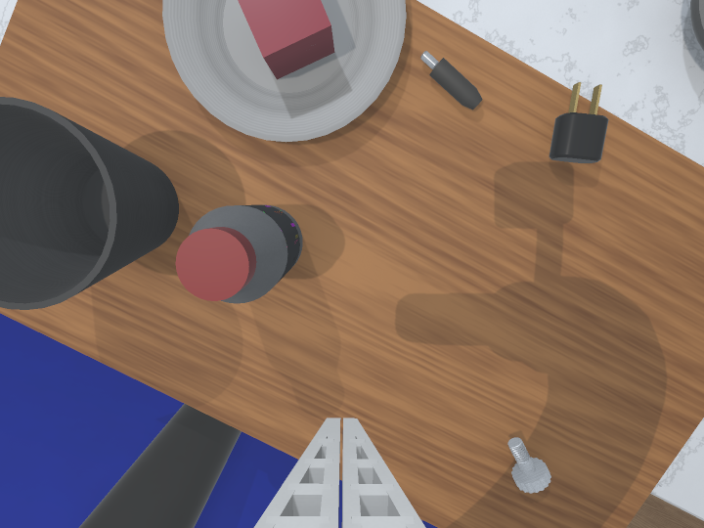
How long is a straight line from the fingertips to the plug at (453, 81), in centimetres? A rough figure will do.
approximately 21cm
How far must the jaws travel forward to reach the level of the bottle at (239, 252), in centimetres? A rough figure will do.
approximately 5cm
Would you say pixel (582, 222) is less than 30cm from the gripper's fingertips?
yes
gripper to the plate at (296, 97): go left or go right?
left
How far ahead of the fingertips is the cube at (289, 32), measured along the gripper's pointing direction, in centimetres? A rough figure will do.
approximately 11cm
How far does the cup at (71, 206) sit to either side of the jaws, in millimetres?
left 169mm
